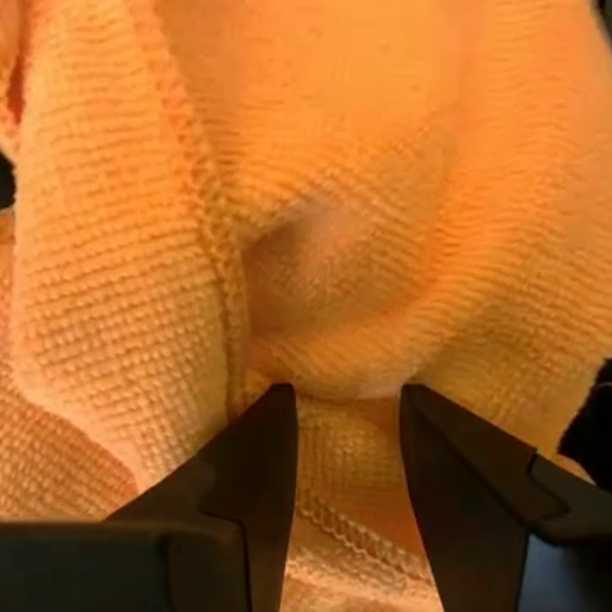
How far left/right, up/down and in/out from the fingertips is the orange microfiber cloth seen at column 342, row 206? Left 0.3 centimeters, up 4.0 centimeters, back 0.1 centimeters
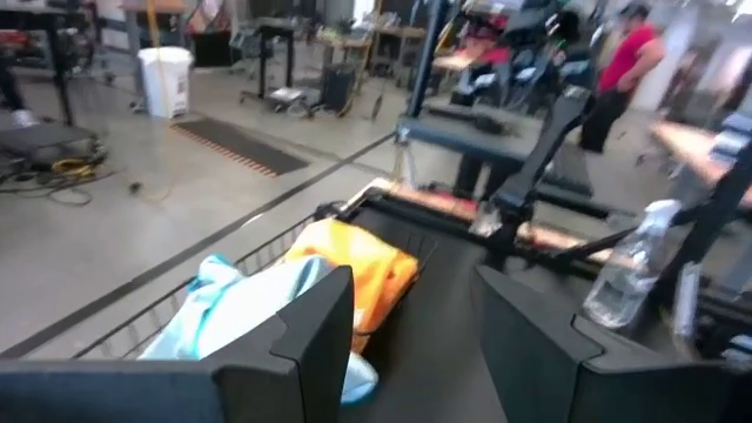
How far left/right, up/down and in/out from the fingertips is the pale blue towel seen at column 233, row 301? Left 17.5 centimeters, down 18.0 centimeters, forward 26.9 centimeters
